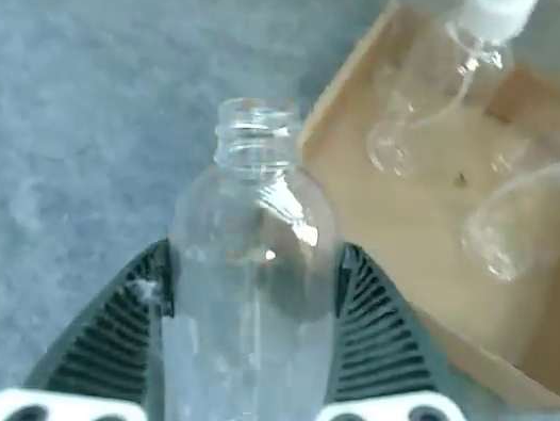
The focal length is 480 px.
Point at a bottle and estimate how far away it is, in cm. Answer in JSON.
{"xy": [459, 61], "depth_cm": 19.4}
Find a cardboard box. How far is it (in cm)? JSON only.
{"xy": [523, 336], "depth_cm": 22.9}
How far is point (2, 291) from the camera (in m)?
0.217
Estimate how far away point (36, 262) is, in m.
0.225
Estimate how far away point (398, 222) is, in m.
0.252
